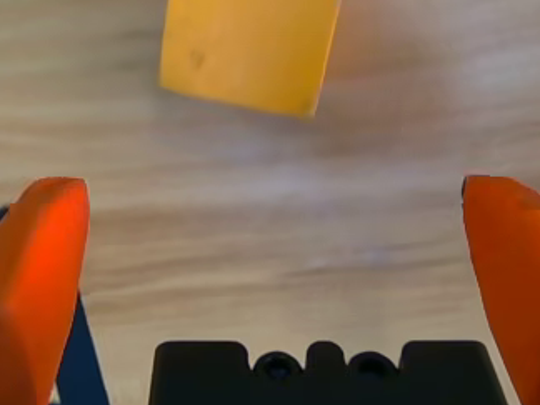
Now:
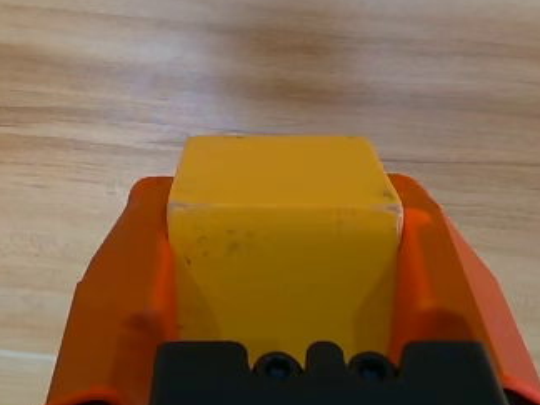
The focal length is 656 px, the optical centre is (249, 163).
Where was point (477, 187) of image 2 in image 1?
out of view
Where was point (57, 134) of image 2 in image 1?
[184, 284]
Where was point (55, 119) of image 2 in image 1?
[180, 271]
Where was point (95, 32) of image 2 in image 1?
[202, 180]
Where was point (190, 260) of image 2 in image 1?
out of view
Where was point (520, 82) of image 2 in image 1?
out of view
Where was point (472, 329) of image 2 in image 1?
on the gripper
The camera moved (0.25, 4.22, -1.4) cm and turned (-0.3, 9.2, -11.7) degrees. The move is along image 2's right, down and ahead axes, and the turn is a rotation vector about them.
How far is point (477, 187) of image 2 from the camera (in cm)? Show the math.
Match in image 1: out of view, so can't triangulate
Depth by eye ≈ 23.6 cm
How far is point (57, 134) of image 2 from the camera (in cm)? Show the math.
Match in image 1: (184, 284)
Lens distortion: small
Corrected for the turn = (184, 284) rotated by (0.3, -9.2, 11.7) degrees = (52, 257)
Disparity in y = 257 - 134 = 123 px
Pixels from centre = 257 - 163 = 94 px
Depth = (focal length * move down - pixels from centre * move ahead) / disparity = (656 * 4.22 - 94 * (-1.4)) / 123 = (2768.32 - (-131.6)) / 123 = 2899.92 / 123 = 23.6 cm
